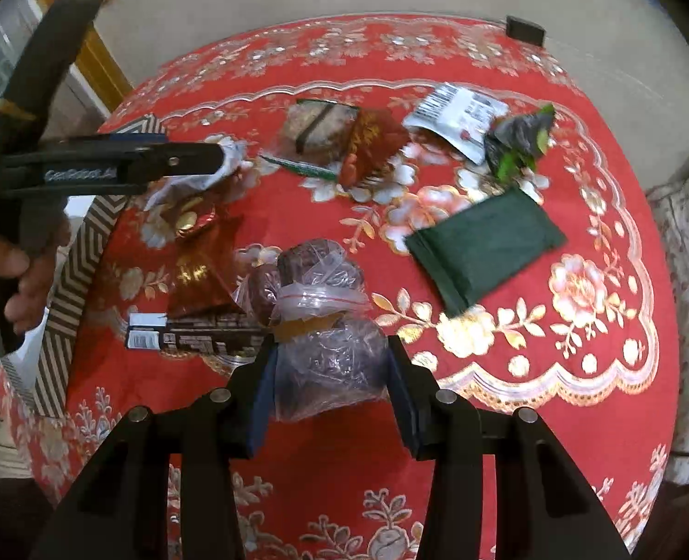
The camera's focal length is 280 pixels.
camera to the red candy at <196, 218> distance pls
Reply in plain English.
About 15 cm.
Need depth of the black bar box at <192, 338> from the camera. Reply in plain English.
14 cm.
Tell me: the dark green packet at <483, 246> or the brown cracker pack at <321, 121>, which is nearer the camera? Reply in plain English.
Should be the dark green packet.
